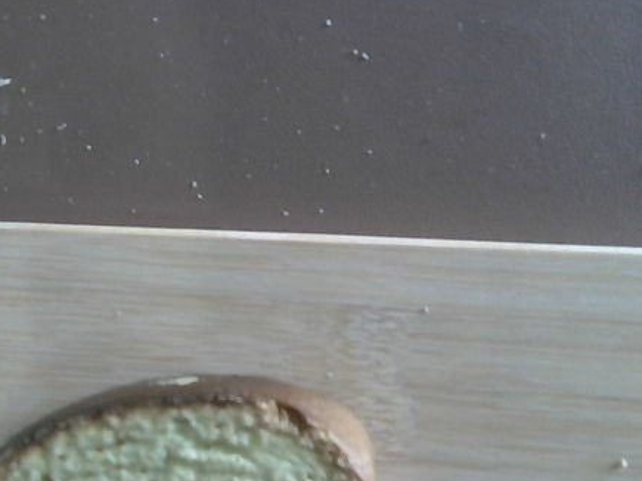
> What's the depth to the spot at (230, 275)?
~17.3cm
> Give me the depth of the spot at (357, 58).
~18.7cm
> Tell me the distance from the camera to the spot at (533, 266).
~16.8cm
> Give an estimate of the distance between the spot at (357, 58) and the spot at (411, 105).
~1.9cm
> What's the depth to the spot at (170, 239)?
~17.4cm
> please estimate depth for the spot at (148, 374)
~17.4cm
